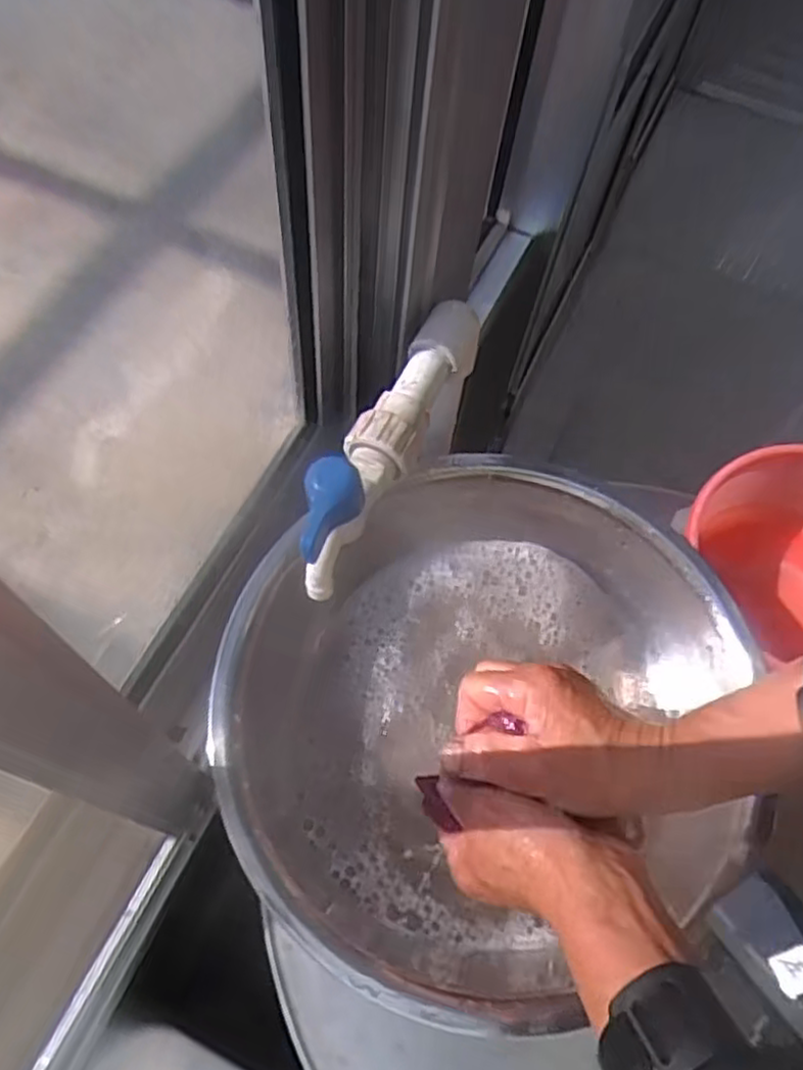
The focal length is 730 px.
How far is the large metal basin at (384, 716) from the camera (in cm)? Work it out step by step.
Edges: (483, 456), (483, 1033)
Actual size ≈ 37.5 cm
Size in the image = 1033 − 456 = 577 px
Depth = focal length × actual size / size in the image = 730 × 37.5 / 577 = 47.4 cm
